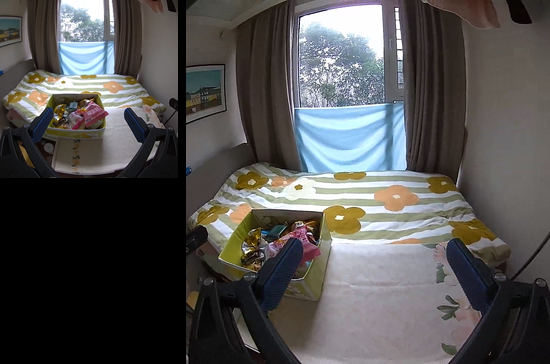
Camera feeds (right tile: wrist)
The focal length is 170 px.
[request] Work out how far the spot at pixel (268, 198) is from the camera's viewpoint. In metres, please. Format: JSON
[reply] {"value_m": 0.973}
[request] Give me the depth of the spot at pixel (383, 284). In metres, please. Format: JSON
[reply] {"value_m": 0.357}
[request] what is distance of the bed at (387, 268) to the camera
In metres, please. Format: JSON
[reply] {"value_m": 0.399}
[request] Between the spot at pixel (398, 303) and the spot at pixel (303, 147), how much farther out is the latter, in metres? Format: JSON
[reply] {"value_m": 1.127}
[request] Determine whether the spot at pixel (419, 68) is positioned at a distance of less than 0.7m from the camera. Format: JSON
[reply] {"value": false}
